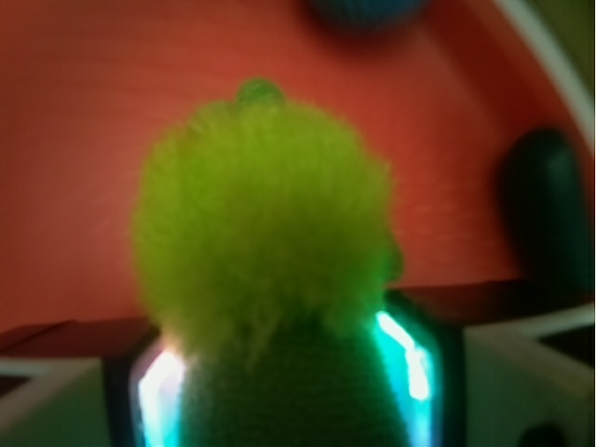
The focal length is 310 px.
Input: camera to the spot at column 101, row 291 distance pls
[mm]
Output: It's roughly 95 mm from the lens.
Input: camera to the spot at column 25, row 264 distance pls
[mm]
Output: It's roughly 93 mm from the lens.
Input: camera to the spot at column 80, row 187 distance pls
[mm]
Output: It's roughly 95 mm from the lens.
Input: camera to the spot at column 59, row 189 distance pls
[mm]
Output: It's roughly 94 mm from the lens.
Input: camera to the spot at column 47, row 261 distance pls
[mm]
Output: It's roughly 94 mm from the lens.
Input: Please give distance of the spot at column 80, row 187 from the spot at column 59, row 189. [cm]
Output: I'd say 0.7 cm.
